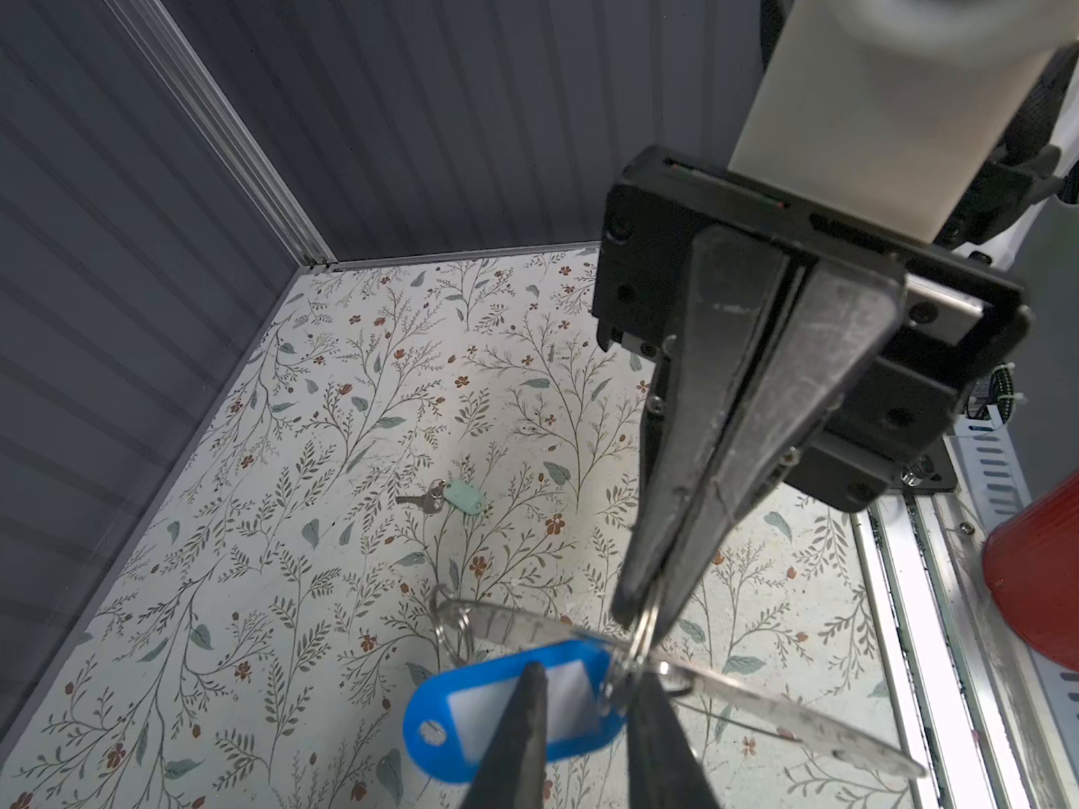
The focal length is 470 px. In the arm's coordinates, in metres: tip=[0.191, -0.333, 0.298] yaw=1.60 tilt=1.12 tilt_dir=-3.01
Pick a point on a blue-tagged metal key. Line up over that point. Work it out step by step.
Blue-tagged metal key: at (477, 715)
Spot straight below the gripper: (579, 690)
Error right in the picture: about -0.020 m
Error up in the picture: about -0.004 m
Picture right, in the arm's axes = (cos(yaw), sin(yaw)) = (cos(1.60), sin(1.60)) = (-0.029, 1.000)
Picture up, in the arm's axes = (-sin(yaw), cos(yaw)) = (-1.000, -0.029)
Move = error right * picture right + error up * picture up = -0.020 * (-0.029, 1.000) + (-0.004) * (-1.000, -0.029) = (0.005, -0.020) m
Goal = tip + move = (0.191, -0.333) + (0.005, -0.020) = (0.196, -0.353) m
Length of the move = sqrt(0.005^2 + (-0.020)^2) = 0.021 m
Lined up to begin with (within 0.02 m)? 0.021 >= 0.02, so no
